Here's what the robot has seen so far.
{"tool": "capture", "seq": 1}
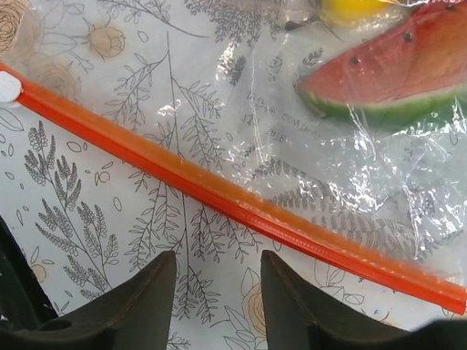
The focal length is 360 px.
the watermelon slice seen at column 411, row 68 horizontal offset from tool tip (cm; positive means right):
+10.2
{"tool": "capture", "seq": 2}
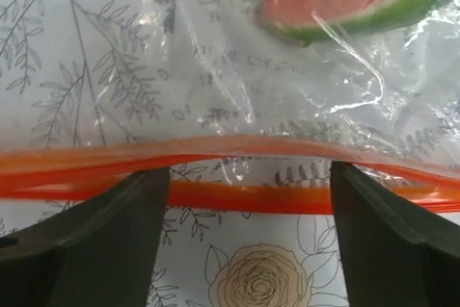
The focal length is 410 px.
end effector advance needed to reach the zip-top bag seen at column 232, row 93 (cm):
3.2
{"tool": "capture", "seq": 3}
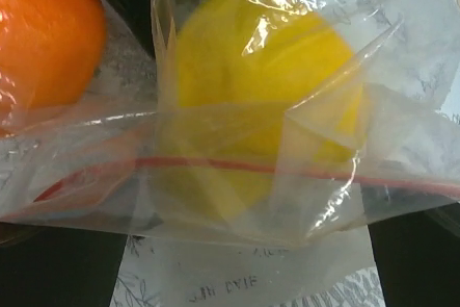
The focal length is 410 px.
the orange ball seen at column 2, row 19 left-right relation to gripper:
left
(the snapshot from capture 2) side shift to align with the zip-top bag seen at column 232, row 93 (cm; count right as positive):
-0.7
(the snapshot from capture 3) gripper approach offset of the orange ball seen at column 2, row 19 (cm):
1.3
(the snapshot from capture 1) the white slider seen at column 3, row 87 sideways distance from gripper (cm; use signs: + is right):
-11.2
